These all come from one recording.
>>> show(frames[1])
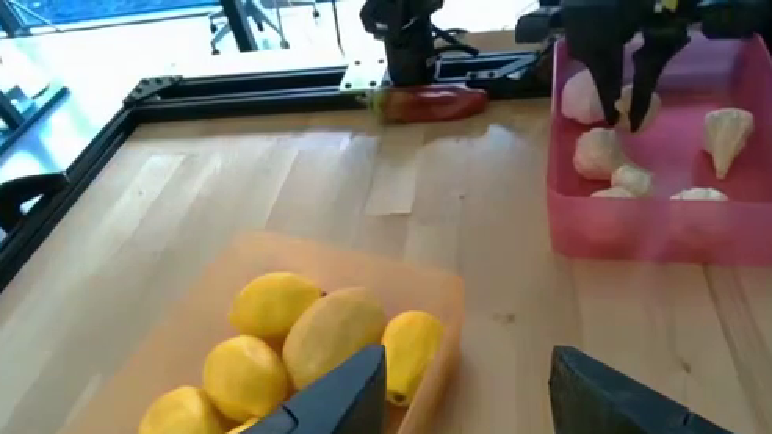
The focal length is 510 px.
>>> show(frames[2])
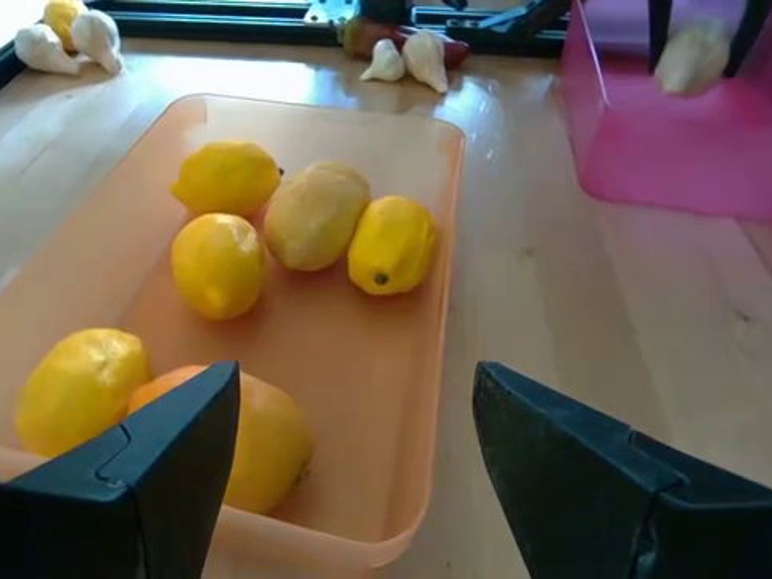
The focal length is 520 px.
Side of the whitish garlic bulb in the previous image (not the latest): right.
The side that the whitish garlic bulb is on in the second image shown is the left.
